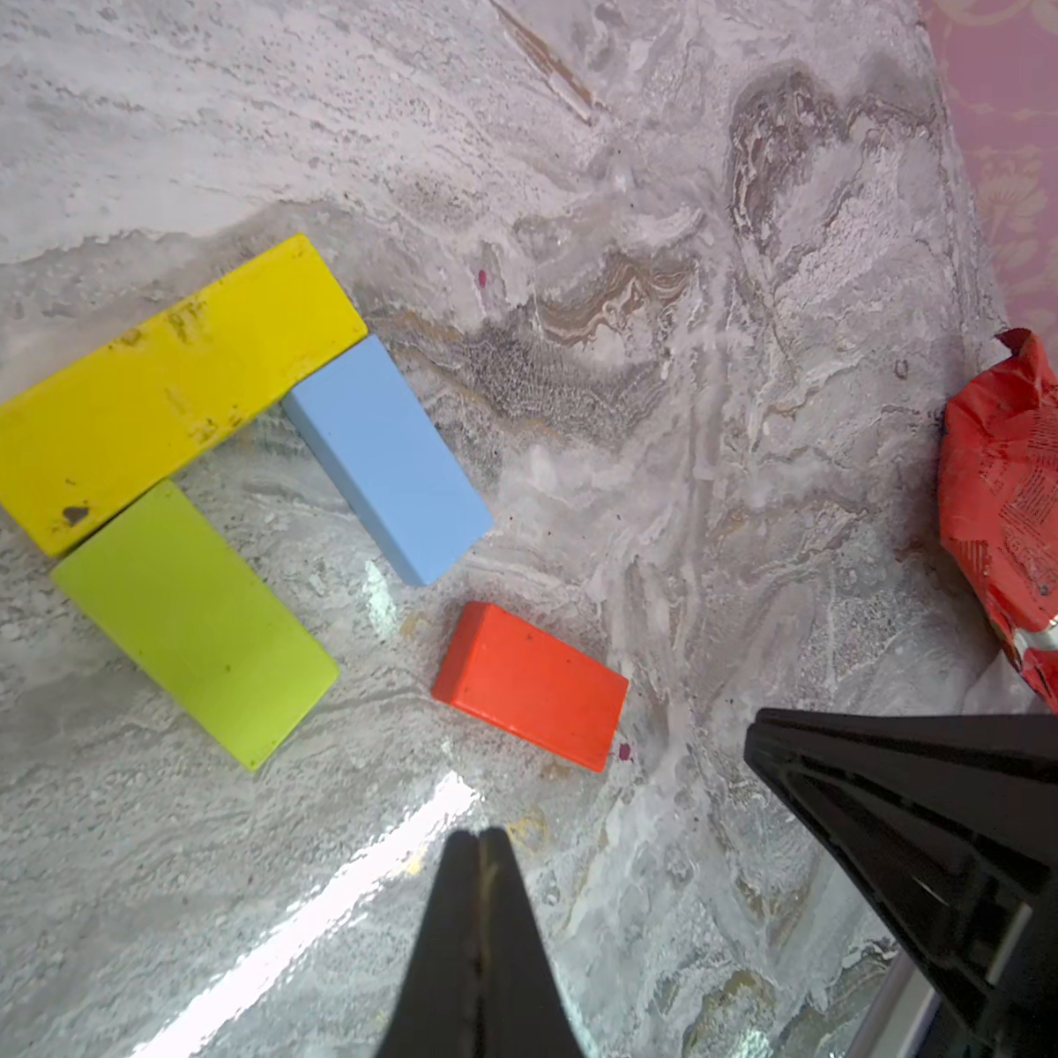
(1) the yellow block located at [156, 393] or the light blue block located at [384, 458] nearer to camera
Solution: It's the yellow block.
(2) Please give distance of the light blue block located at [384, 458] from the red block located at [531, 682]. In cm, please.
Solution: Just about 7.5 cm.
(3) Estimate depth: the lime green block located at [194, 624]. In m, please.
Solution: Its depth is about 0.134 m.
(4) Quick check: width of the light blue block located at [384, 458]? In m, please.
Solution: Looks like 0.031 m.
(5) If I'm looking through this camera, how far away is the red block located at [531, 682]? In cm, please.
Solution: 17.7 cm.
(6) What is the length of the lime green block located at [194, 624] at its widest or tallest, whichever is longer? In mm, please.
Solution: close to 60 mm
